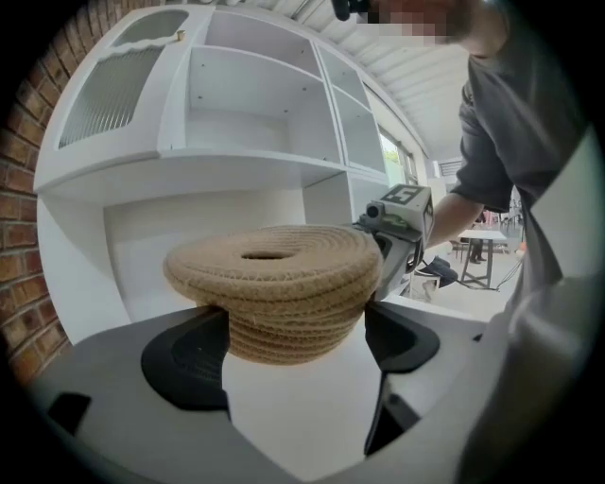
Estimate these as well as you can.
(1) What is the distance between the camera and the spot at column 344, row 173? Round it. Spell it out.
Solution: thirty-six centimetres
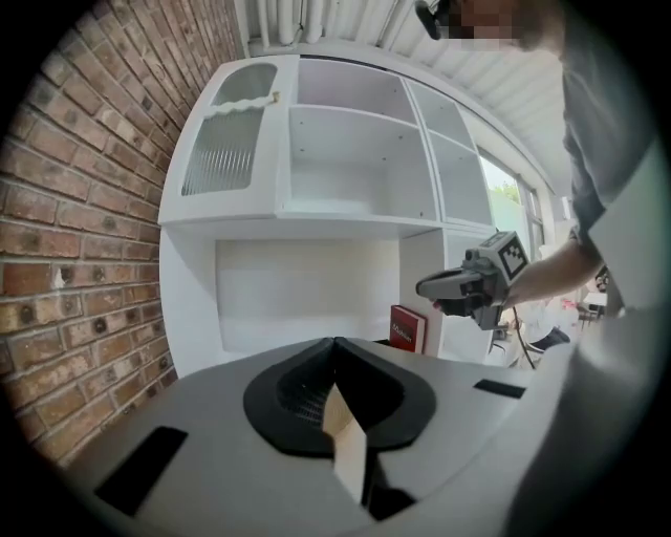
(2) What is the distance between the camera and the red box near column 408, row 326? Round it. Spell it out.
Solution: forty-five centimetres
